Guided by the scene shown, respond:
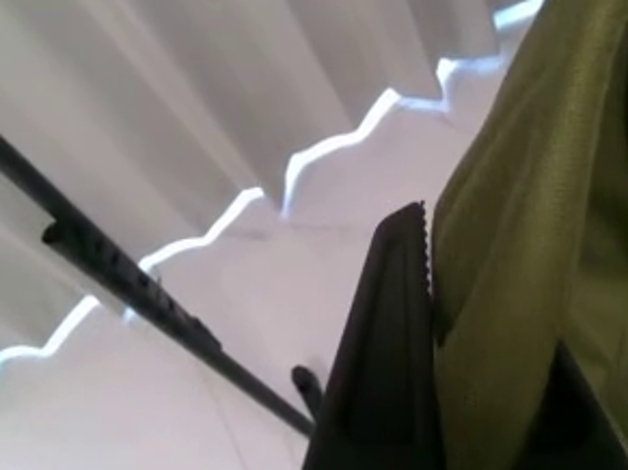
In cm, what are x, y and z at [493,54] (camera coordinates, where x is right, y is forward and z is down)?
(40.3, 155.6, -40.4)

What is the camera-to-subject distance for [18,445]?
58.28 inches

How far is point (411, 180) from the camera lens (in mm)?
1480

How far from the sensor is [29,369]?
1579 millimetres

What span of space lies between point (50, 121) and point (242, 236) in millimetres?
465

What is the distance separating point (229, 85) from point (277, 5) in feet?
0.596

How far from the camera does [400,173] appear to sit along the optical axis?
150.1 cm

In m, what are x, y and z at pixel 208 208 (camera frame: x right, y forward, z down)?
(-0.228, 1.579, -0.059)

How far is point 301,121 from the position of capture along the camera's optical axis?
1.541 metres

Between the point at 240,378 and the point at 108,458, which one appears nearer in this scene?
the point at 240,378

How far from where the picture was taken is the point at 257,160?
152.6cm

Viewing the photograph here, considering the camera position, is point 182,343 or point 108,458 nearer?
point 182,343

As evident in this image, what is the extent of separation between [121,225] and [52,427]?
1.431 feet

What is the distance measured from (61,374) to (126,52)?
2.316 feet

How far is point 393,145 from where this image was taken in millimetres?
1548

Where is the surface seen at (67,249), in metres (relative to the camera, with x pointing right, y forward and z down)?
(-0.212, 0.631, 0.013)

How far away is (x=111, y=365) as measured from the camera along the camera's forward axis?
4.937 feet

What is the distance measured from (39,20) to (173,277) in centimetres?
61.0

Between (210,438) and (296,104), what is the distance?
0.699 metres

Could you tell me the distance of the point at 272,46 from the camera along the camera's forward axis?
1378 millimetres
